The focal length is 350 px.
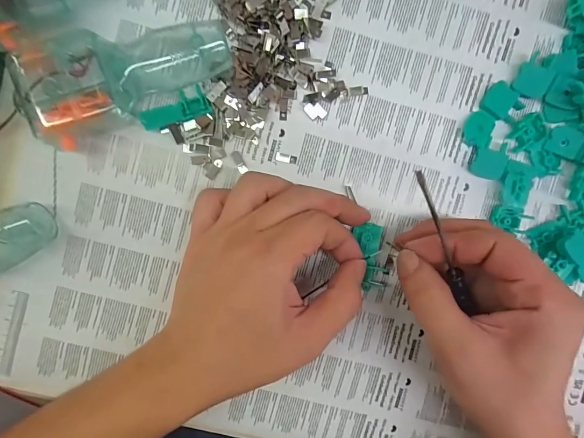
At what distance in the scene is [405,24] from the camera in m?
0.229

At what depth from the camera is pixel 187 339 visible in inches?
7.08

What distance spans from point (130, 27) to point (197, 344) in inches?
7.70

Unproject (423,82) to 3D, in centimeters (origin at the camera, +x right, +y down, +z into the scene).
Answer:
(8.7, -8.9, 23.2)

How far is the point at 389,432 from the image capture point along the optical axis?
0.812 feet

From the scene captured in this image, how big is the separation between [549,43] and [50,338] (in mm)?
383

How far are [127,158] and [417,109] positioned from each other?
0.192 metres

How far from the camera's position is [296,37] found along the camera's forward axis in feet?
0.725

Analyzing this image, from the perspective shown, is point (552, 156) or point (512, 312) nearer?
point (512, 312)

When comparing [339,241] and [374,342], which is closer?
[339,241]

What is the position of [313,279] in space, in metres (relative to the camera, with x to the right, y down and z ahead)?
(0.014, 0.041, 0.239)

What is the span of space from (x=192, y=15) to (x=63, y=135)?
10.7cm

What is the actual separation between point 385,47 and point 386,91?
0.092 ft

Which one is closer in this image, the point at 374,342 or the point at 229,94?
the point at 229,94

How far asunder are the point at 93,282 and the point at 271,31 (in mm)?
197

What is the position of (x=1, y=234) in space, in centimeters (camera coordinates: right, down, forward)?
(-16.7, 0.9, 20.4)

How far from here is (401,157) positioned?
9.28 inches

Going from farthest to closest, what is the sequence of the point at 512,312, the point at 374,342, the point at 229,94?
the point at 374,342 → the point at 229,94 → the point at 512,312

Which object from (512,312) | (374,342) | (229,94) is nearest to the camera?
(512,312)

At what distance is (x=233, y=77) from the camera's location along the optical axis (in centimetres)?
21.9

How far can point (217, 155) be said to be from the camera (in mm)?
228

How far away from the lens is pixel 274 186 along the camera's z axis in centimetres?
20.9

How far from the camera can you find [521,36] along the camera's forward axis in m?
0.231
